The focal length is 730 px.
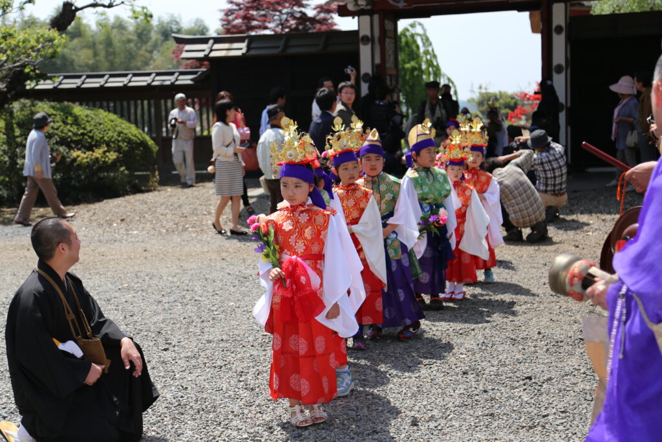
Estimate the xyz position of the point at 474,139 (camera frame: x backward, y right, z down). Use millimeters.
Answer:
(-7008, 1380, -785)

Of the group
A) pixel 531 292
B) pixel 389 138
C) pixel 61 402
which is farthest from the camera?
pixel 389 138

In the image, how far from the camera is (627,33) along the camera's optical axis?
13109 millimetres

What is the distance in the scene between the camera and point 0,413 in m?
4.30

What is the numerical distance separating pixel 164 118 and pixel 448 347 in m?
15.0

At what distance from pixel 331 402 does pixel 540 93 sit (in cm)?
861

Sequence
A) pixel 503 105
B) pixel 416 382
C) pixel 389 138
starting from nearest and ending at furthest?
1. pixel 416 382
2. pixel 389 138
3. pixel 503 105

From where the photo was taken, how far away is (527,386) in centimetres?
449

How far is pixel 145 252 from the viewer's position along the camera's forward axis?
928 centimetres

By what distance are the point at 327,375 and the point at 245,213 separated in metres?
7.44

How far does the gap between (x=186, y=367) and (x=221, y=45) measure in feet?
36.7

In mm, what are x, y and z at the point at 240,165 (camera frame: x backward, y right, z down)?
(-9758, -1219, -737)

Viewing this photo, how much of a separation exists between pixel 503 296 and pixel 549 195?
11.7 ft

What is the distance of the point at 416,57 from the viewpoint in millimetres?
18656

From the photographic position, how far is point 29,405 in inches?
144

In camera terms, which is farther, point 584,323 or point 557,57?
point 557,57

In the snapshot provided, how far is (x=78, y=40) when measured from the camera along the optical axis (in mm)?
48844

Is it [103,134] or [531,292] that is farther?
[103,134]

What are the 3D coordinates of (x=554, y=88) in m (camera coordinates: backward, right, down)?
(-11.47, 3.52, -2.08)

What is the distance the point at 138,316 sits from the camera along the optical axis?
6.28 m

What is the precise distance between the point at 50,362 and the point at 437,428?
2.05 m

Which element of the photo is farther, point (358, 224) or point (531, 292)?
point (531, 292)

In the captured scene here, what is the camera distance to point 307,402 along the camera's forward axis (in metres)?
4.07
